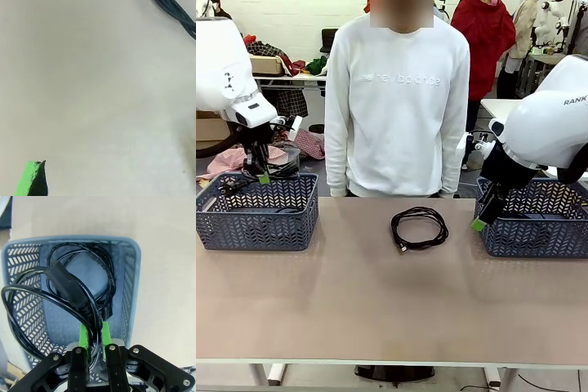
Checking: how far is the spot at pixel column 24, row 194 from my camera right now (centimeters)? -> 11 centimetres
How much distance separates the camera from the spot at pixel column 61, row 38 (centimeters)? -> 32 centimetres
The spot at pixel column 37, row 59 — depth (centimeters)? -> 33 centimetres
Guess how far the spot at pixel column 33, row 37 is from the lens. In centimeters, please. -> 32 centimetres
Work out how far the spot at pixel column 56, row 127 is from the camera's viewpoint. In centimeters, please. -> 33 centimetres
